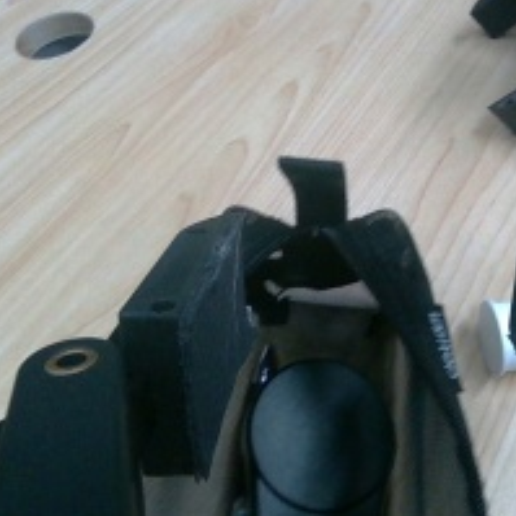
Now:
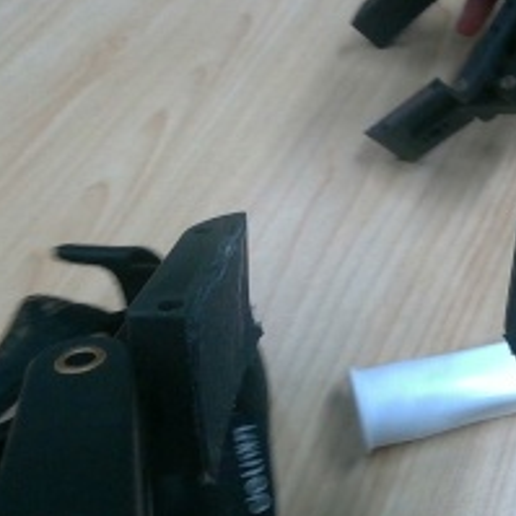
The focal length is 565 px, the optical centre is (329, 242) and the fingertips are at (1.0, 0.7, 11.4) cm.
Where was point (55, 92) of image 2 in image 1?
[194, 60]
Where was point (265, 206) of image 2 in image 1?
[393, 167]
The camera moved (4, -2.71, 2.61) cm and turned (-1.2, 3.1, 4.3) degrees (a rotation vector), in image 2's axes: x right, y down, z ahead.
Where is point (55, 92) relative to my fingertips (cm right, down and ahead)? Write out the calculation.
Match in image 1: (194, 60)
Lens distortion: small
Without the rotation = (194, 60) rotated by (1.2, -3.1, -4.3) degrees = (146, 56)
Shift in x = 146 - 55 = 91 px
Pixels from centre = 146 - 329 = -183 px
Depth = (focal length * move right - pixels from centre * move ahead) / shift = (565 * 4 - (-183) * 2.61) / 91 = (2260 - (-477.63)) / 91 = 2737.63 / 91 = 30.1 cm
Right of the camera = (x - centre x) * depth / focal length = (55 - 329) * 30.1 / 565 = -14.6 cm
Down from the camera = (y - centre y) * depth / focal length = (92 - 242) * 30.1 / 565 = -8.0 cm
Offset = (right, down, depth) - fingertips = (-14.6, -8.0, 30.1) - (1.0, 0.7, 11.4) = (-15.6, -8.7, 18.7) cm
Between the fingers? no
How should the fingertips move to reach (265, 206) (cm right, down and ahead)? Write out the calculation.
Match in image 1: (393, 167)
Lens distortion: small
Without the rotation = (393, 167) rotated by (1.2, -3.1, -4.3) degrees = (356, 152)
Shift in x = 356 - 265 = 91 px
Pixels from centre = 356 - 329 = 27 px
Depth = (focal length * move right - pixels from centre * move ahead) / shift = (565 * 4 - 27 * 2.61) / 91 = (2260 - 70.47) / 91 = 2189.53 / 91 = 24.1 cm
Right of the camera = (x - centre x) * depth / focal length = (265 - 329) * 24.1 / 565 = -2.7 cm
Down from the camera = (y - centre y) * depth / focal length = (206 - 242) * 24.1 / 565 = -1.5 cm
Offset = (right, down, depth) - fingertips = (-2.7, -1.5, 24.1) - (1.0, 0.7, 11.4) = (-3.7, -2.2, 12.7) cm
Between the fingers? no
